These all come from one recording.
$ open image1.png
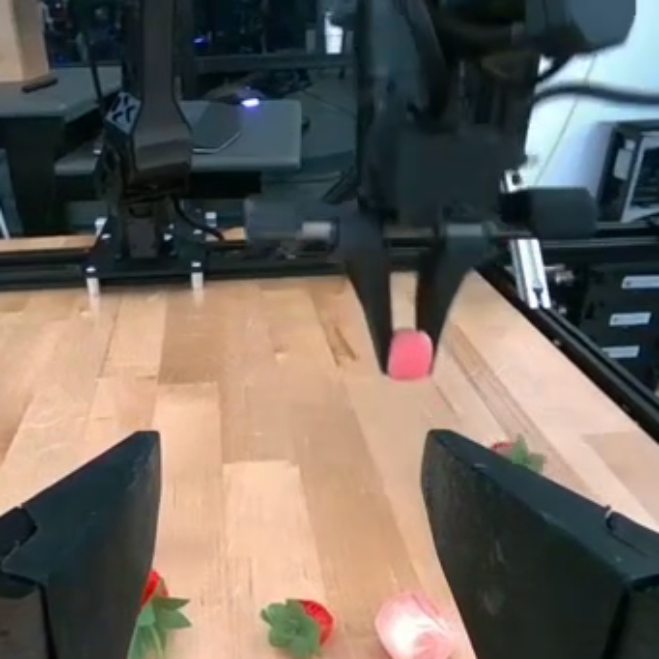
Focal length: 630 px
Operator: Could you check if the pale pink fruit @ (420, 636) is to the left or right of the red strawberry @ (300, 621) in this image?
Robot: Right.
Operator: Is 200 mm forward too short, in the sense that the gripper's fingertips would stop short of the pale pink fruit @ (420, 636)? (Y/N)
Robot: N.
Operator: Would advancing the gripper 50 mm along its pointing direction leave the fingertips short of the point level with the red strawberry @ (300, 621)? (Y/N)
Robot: Y.
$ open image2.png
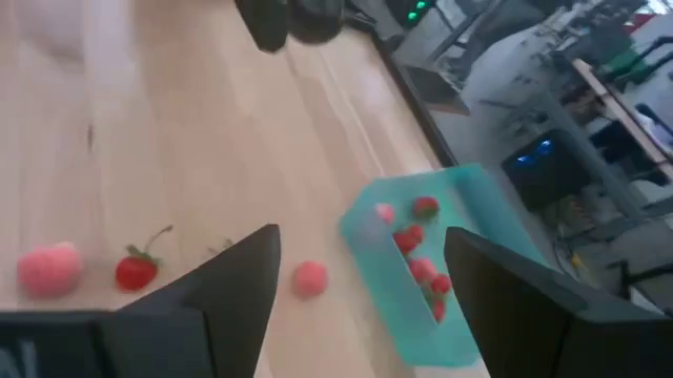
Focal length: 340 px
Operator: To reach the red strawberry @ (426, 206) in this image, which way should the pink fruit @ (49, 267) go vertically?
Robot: Up.
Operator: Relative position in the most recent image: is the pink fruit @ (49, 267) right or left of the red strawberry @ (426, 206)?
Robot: Left.
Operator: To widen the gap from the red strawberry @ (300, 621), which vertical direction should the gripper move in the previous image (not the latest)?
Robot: Up.
